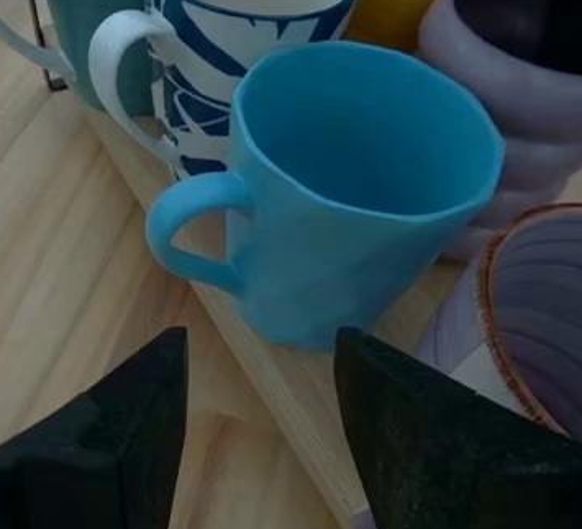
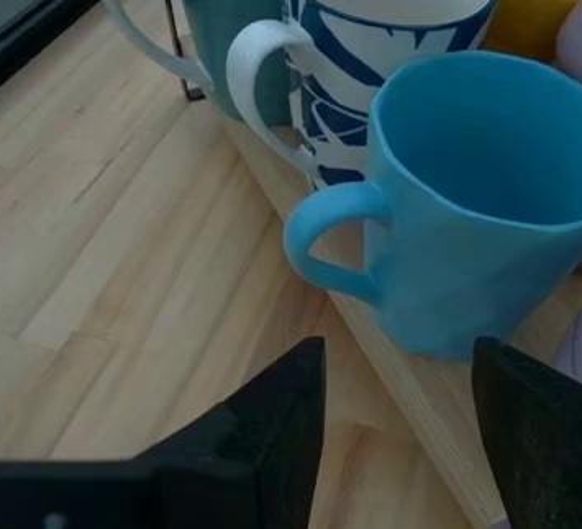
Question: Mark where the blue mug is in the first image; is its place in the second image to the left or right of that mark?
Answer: right

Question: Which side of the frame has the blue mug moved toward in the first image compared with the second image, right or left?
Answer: left

